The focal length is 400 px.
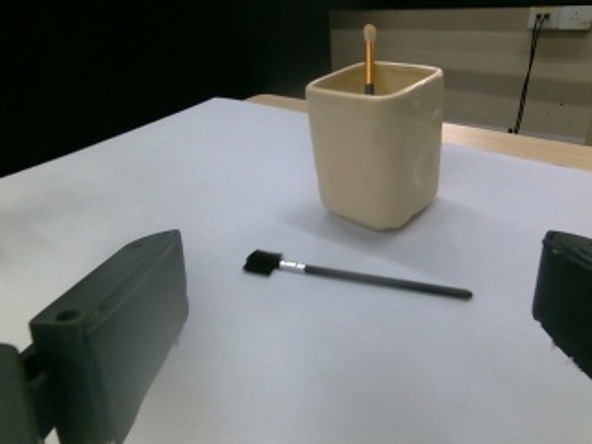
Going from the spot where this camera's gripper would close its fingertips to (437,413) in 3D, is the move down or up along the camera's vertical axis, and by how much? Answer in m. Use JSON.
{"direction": "down", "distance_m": 0.085}

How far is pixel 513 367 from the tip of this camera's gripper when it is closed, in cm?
15.0

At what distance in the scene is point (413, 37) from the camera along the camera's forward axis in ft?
4.832

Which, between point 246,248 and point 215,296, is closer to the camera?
point 215,296

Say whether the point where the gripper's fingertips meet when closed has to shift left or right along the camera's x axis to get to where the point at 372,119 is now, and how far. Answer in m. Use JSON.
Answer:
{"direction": "right", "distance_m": 0.033}

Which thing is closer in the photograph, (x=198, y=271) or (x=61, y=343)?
(x=61, y=343)

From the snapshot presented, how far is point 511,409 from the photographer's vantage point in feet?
0.607

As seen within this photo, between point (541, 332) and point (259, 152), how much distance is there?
13.88 inches

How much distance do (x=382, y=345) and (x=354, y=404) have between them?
40 mm

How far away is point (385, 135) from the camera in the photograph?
0.263 m

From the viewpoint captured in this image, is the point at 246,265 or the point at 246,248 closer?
the point at 246,265

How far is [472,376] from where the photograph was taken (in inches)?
7.97

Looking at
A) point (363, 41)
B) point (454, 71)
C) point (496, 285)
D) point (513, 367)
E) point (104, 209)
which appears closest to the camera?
point (513, 367)

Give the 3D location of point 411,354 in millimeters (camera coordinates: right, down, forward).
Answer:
(65, 74, 220)

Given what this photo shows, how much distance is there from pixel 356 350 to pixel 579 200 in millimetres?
232

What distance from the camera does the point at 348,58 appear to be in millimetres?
1700

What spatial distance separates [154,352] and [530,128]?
1.578 metres

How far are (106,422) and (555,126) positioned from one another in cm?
157.9

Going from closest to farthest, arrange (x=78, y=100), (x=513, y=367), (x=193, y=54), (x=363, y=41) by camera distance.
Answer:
(x=513, y=367)
(x=78, y=100)
(x=193, y=54)
(x=363, y=41)

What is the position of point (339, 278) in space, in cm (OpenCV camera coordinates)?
(3.1, 4.0, 28.1)

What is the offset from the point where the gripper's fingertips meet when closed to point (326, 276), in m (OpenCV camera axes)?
(0.005, 0.030, 0.173)

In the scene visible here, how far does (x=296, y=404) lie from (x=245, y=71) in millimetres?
1129

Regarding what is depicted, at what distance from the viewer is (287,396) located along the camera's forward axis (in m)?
0.212

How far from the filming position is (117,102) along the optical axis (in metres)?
0.972

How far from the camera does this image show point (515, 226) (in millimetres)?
297

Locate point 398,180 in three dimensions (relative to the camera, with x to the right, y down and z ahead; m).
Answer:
(0.074, -0.030, 0.284)

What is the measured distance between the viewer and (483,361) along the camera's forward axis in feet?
0.682
